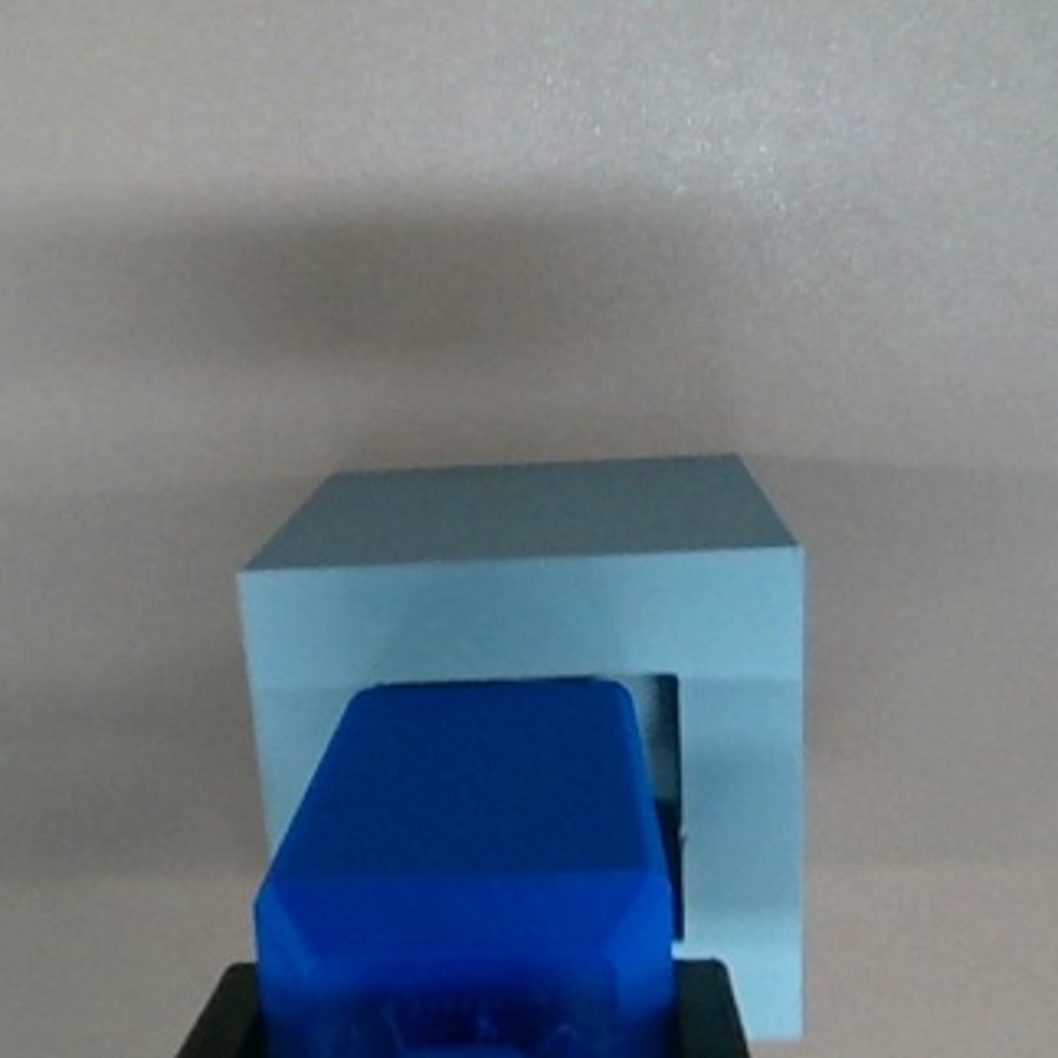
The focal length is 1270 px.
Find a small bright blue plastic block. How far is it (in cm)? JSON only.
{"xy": [466, 899], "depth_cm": 14.6}
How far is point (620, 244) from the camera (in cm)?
26.6
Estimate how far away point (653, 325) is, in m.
0.27
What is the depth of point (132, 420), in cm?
27.6
